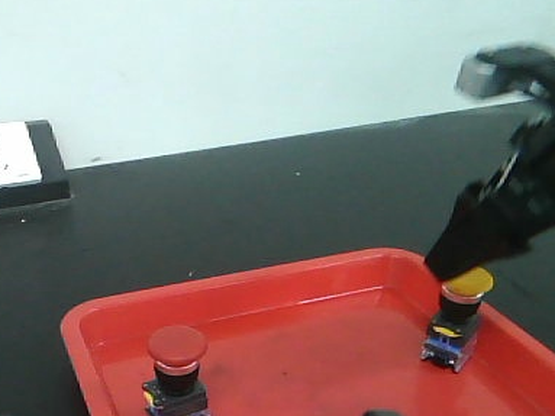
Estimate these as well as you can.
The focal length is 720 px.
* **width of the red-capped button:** 3.7 centimetres
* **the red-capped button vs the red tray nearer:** The red-capped button
